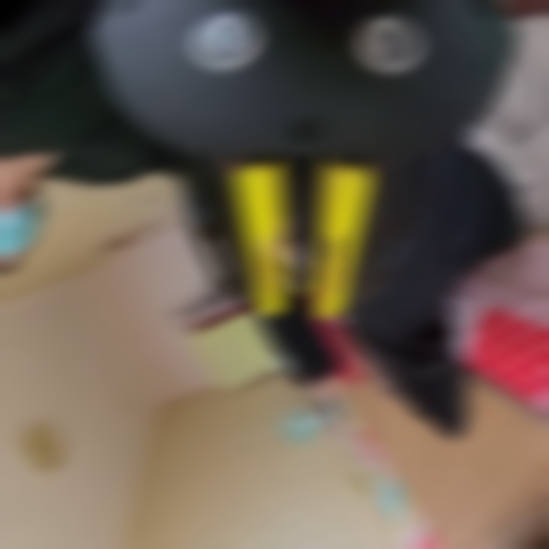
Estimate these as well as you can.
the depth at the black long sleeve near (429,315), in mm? 287
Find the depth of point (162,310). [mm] 3407
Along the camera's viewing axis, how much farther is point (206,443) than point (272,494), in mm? 910
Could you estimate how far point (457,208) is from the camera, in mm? 237
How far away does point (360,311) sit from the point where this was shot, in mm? 348
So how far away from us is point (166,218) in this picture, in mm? 3231
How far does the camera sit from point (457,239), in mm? 241
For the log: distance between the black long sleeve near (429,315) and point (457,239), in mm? 121
